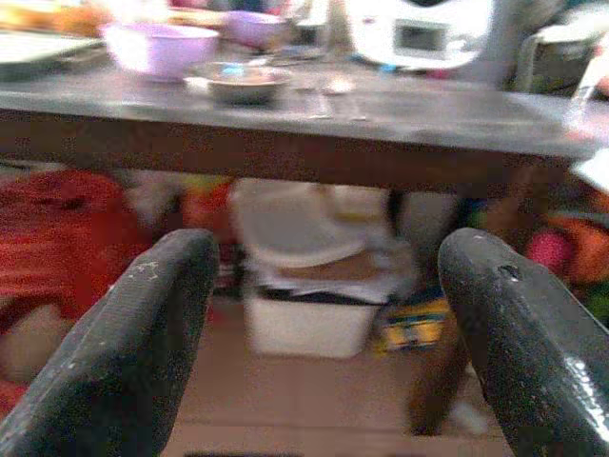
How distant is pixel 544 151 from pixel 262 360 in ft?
2.587

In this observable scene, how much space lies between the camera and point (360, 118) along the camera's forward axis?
0.485 meters

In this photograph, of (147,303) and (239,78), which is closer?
(147,303)

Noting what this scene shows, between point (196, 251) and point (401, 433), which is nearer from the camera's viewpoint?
point (196, 251)

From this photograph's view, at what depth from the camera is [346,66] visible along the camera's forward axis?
80.6 centimetres

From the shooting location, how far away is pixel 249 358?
3.273 ft

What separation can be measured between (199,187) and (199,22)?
385 millimetres

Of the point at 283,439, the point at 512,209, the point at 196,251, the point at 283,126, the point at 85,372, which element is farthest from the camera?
the point at 283,439

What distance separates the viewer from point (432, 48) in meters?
0.790

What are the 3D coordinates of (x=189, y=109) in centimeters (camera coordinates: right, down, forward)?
(-13.4, -13.9, 45.4)

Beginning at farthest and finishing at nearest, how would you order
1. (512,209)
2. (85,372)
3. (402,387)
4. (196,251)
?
(402,387), (512,209), (196,251), (85,372)

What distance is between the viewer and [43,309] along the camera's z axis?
0.794m

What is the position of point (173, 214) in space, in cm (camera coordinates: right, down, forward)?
(-35.1, -3.6, 104.0)

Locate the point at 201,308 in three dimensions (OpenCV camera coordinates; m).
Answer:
(-0.024, 0.018, 0.089)

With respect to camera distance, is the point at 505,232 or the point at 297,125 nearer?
the point at 297,125

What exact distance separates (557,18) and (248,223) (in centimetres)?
82.6

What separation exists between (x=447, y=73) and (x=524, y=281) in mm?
829

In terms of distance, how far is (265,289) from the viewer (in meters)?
0.887

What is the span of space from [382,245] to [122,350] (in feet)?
3.124

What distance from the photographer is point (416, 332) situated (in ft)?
3.204

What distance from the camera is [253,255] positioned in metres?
0.898

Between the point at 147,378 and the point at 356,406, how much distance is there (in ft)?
3.141

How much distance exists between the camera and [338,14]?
97.7 cm
